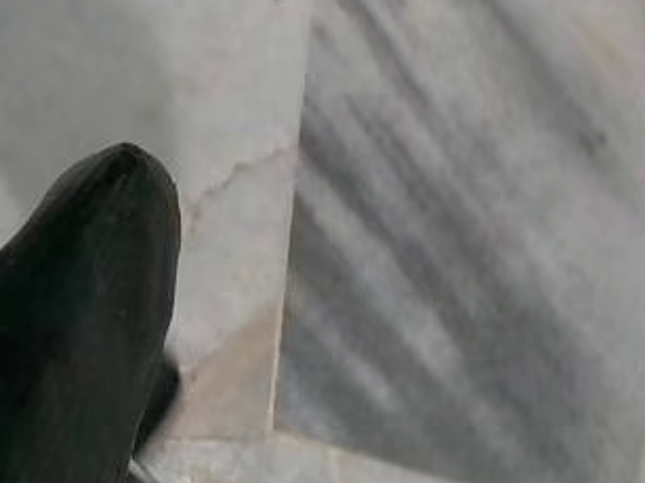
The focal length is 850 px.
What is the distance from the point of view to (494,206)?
2.273 feet

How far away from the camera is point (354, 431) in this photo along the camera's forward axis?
683 millimetres

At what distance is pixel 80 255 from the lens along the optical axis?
0.257 feet

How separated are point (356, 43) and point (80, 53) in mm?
208

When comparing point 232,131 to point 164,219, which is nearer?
point 164,219

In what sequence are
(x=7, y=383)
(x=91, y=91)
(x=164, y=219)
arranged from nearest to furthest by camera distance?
(x=7, y=383)
(x=164, y=219)
(x=91, y=91)

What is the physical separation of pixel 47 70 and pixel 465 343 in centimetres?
38.6

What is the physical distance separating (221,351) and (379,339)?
0.124 m

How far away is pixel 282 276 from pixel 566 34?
30.8 centimetres

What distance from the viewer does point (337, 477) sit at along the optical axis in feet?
2.242

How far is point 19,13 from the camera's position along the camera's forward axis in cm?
61.8

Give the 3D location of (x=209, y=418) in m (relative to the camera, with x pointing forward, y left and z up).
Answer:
(0.661, 0.086, -0.134)

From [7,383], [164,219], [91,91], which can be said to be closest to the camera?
[7,383]

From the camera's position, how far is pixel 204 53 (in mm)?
643

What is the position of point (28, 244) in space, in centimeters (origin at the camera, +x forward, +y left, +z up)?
(7.9, 2.7, 0.0)

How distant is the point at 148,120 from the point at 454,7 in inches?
10.20

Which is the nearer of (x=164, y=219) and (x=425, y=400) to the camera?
(x=164, y=219)

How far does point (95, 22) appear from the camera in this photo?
62.7cm

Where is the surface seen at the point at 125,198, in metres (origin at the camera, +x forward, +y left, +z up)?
(0.090, 0.021, 0.005)

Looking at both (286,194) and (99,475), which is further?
(286,194)

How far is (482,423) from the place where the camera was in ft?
2.306

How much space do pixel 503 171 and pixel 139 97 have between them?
0.294 meters

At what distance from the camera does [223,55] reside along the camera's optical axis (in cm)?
64.5
